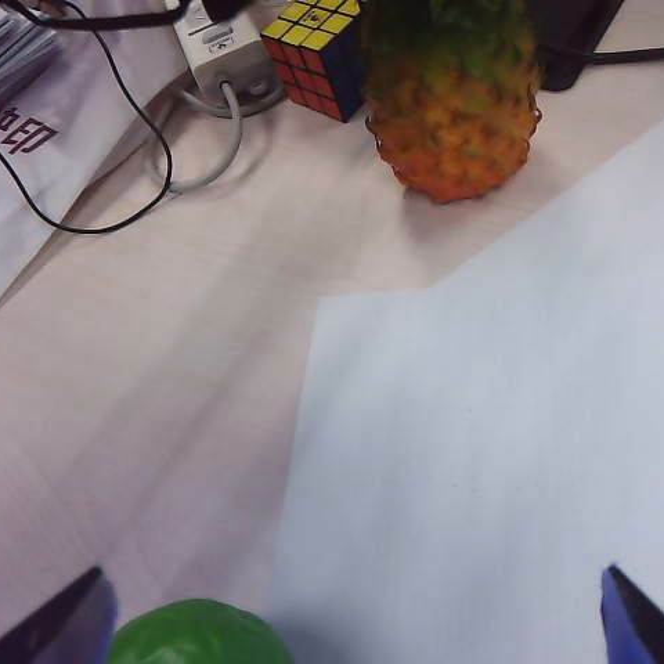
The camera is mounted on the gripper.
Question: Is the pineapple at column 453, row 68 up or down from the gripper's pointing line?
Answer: up

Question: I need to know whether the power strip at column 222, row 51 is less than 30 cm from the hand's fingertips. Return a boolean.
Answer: false

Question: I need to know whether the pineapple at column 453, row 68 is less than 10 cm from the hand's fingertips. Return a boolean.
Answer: false

